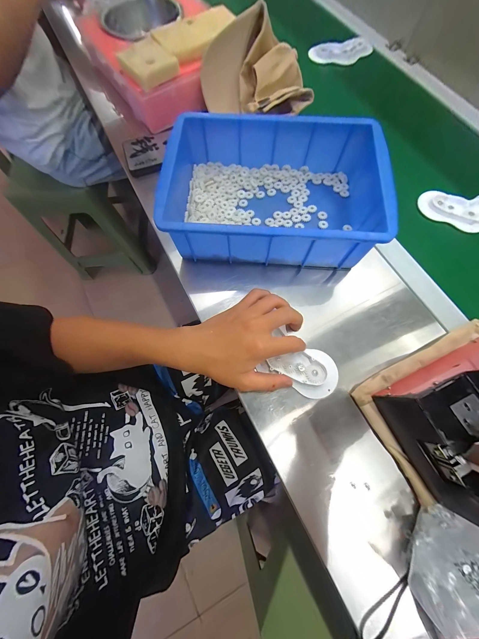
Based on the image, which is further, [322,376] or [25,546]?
[322,376]

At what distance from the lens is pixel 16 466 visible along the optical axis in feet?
0.689

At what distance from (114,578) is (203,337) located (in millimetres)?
318

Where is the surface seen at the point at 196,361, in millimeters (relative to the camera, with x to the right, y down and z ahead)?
(-53, 51, 275)

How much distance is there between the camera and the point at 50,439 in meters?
0.245

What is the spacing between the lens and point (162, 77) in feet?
1.259

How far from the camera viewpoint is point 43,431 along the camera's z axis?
0.795 feet

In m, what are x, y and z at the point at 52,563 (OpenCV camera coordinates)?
(-0.155, 0.203, 0.187)

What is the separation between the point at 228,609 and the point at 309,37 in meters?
1.639

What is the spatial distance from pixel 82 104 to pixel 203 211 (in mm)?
663

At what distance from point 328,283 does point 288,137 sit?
0.766 ft

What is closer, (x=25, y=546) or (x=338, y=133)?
(x=25, y=546)

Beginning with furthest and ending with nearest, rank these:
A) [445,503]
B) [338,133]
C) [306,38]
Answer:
[306,38]
[338,133]
[445,503]

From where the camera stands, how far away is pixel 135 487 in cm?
31.5

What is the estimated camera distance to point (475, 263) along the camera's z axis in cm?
36.2

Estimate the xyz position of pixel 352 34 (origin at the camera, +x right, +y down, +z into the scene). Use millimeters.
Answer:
(258, -653, 516)

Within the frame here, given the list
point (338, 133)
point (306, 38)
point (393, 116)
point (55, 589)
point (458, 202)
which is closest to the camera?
point (55, 589)

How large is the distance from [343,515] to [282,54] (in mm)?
838

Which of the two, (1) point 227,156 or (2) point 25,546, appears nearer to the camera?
(2) point 25,546

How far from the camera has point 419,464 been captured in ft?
0.825

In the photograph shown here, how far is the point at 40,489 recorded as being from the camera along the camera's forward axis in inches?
8.63

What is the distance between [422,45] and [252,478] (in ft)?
3.260

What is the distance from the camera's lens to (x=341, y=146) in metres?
0.352
